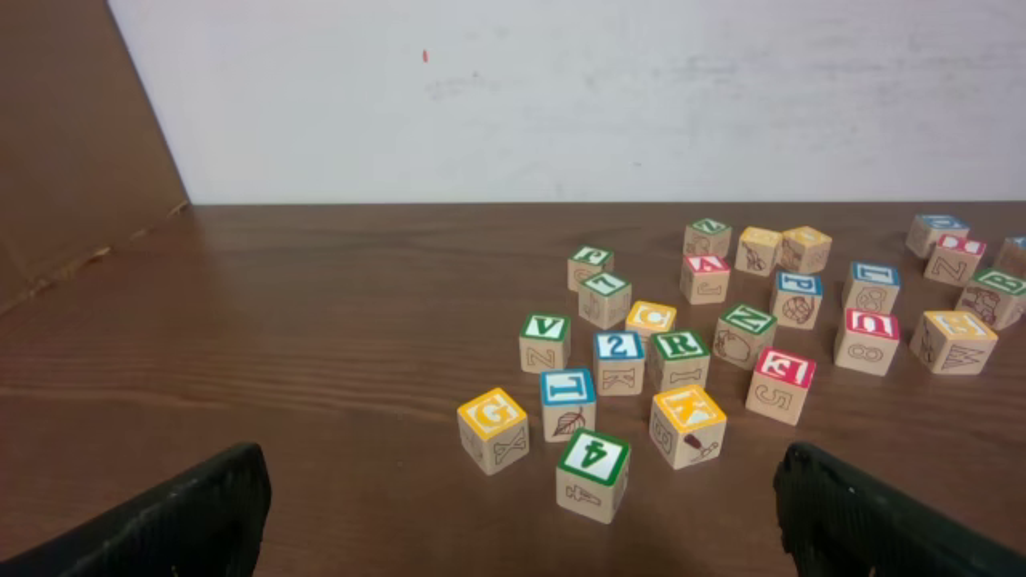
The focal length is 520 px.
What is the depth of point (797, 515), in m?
0.084
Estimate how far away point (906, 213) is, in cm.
53.9
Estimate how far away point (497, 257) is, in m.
0.512
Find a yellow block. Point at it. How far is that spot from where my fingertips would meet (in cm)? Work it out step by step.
Where the fingertips would meet: pixel (511, 473), depth: about 9.5 cm
Yellow block: pixel (492, 425), depth: about 28.3 cm
Forward = object depth - fingertip depth = 28.3 - 9.5 = 18.8 cm
Right of the fingertips: about -1.2 cm
Down from the fingertips: about 4.0 cm
Straight-line distance = sqrt(forward^2 + right^2 + down^2) = sqrt(18.8^2 + (-1.2)^2 + 4.0^2) = 19.3 cm
